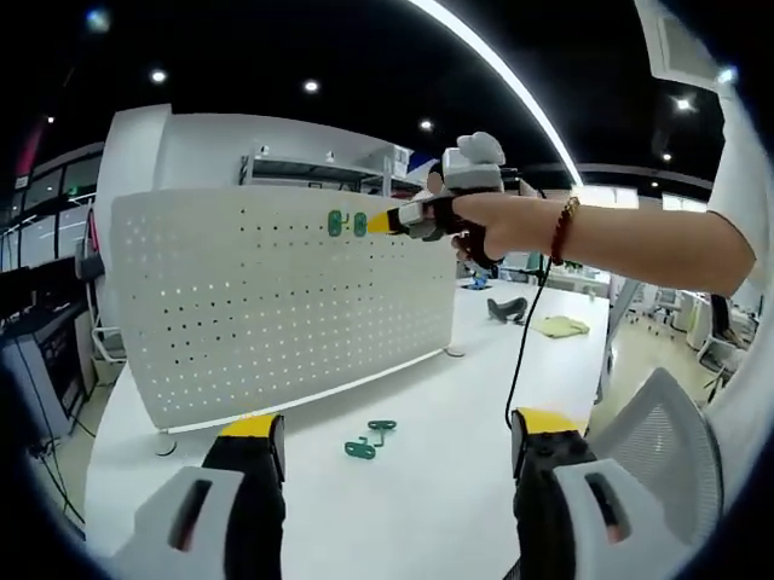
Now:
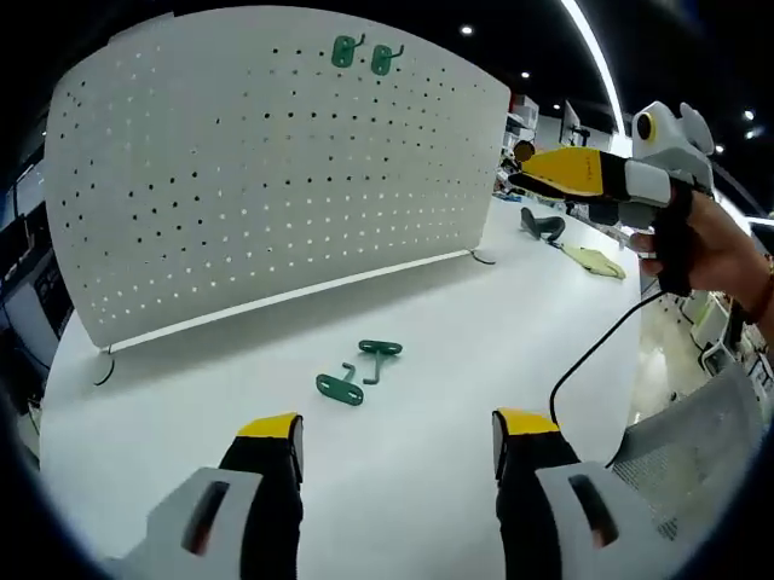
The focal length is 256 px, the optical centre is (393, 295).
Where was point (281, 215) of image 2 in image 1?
[305, 343]
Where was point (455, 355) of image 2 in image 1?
[434, 424]
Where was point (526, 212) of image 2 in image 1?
[491, 302]
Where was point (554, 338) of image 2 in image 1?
[511, 401]
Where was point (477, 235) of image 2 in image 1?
[447, 335]
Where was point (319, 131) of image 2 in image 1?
[326, 285]
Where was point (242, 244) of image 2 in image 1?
[280, 363]
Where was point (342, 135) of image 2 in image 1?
[341, 286]
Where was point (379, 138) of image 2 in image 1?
[364, 284]
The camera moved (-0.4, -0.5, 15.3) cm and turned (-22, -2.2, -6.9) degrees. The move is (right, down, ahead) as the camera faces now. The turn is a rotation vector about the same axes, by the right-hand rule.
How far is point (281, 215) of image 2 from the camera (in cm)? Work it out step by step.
In image 1: (305, 343)
Lens distortion: too large to triangulate
Depth ≈ 26.2 cm
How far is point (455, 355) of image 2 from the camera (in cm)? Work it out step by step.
In image 1: (434, 424)
Lens distortion: too large to triangulate
Depth ≈ 27.5 cm
